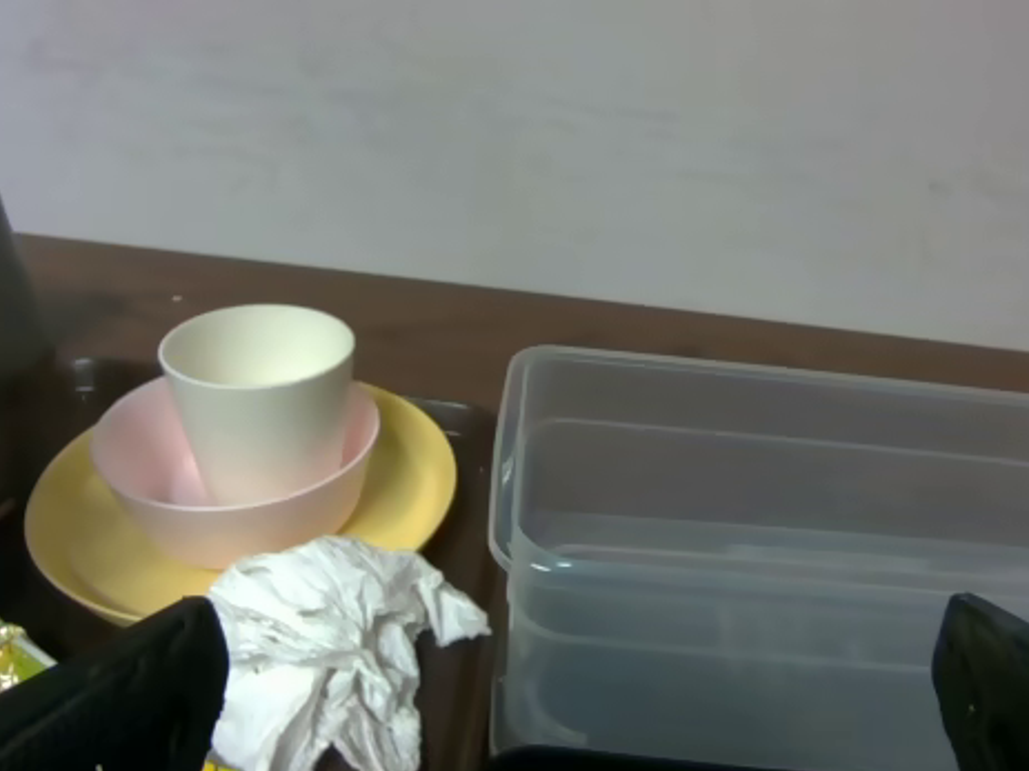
What's the white cup near <254, 358>'s width (centimetres)? Answer: 6.8 centimetres
Tell me the distance from the viewpoint to the white cup near <254, 358>. Give it in centimetres. Answer: 32.2 centimetres
